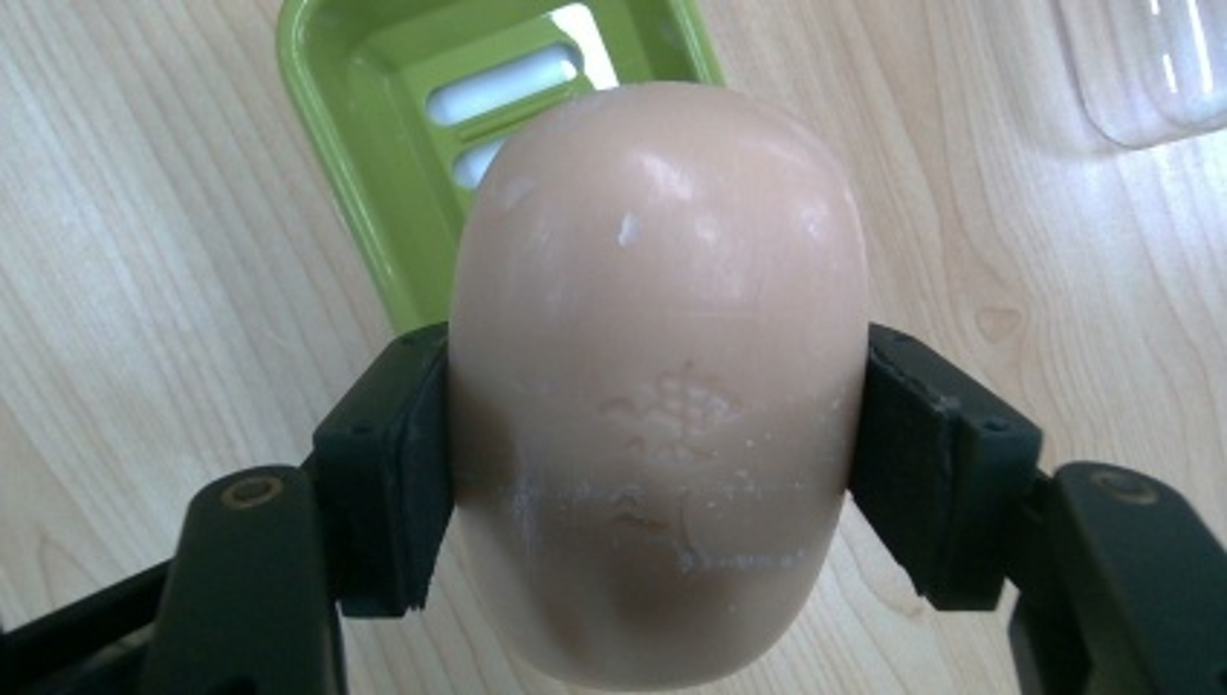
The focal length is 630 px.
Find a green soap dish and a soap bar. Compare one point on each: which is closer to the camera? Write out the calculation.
Green soap dish: pixel (421, 79), depth: about 16.8 cm
Soap bar: pixel (661, 299), depth: about 7.2 cm
Comparison: 7.2 < 16.8
Answer: soap bar
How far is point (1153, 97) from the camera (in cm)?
19.5
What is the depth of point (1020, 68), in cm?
19.0
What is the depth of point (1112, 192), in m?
0.197
